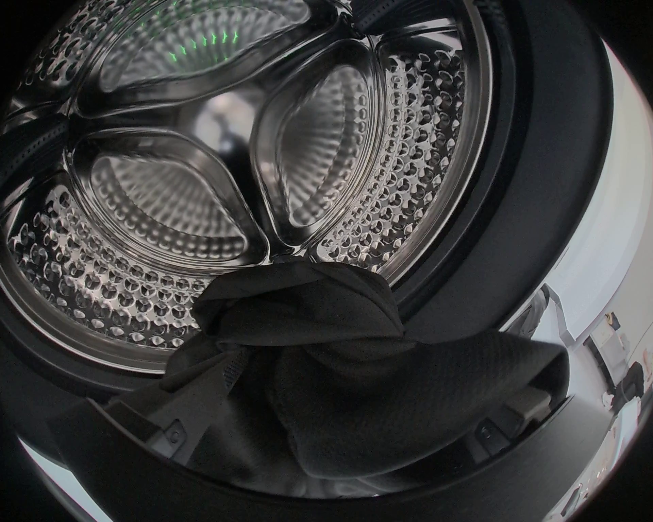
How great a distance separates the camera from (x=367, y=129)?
25.9 centimetres

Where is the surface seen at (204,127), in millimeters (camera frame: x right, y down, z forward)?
(-144, -157, 151)

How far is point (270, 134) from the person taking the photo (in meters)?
0.191

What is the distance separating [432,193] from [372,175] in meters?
0.114

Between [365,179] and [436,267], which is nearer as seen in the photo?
[436,267]

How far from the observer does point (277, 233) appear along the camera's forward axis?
0.988 ft

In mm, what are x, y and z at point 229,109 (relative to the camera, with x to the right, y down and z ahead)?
(-113, -176, 149)

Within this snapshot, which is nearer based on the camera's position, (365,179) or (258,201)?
(258,201)

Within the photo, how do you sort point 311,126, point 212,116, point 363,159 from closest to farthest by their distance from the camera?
point 212,116 → point 311,126 → point 363,159

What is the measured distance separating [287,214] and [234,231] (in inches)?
3.69

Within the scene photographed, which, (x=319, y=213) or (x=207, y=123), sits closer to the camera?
(x=207, y=123)

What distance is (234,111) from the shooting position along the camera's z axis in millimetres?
153

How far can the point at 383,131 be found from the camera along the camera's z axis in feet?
0.830

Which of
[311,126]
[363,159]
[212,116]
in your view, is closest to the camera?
[212,116]

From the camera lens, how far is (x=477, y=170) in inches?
7.18

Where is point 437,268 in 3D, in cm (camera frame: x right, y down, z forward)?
(17.8, 1.3, 25.5)

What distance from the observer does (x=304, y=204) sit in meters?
0.304

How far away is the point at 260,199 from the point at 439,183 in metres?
0.274

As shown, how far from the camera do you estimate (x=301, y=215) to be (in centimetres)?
31.2

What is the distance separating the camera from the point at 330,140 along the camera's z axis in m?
0.265

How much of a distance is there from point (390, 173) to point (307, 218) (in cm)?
16.9

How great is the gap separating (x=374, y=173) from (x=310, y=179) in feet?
0.388

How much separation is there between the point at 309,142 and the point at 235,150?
115 mm
